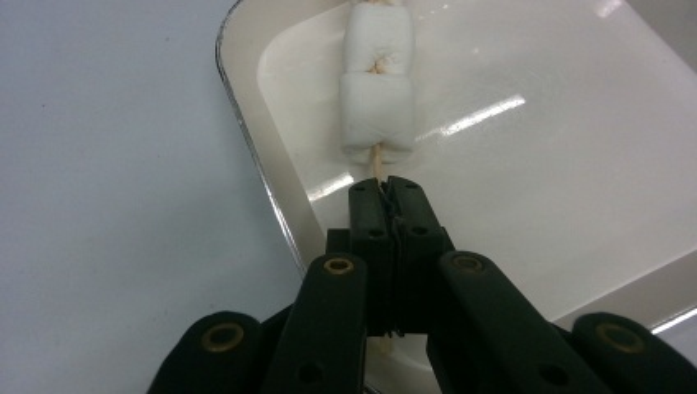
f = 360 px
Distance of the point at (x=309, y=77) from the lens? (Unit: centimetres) Estimated at 13.6 centimetres.
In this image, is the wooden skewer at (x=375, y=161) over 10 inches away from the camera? No
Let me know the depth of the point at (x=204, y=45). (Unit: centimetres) Maybe 14.9 centimetres.
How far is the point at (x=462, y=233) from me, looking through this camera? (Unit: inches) The point at (x=462, y=233) sits about 4.4 inches away.
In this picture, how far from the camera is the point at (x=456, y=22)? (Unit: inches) About 5.4 inches.
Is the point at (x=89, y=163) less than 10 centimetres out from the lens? No
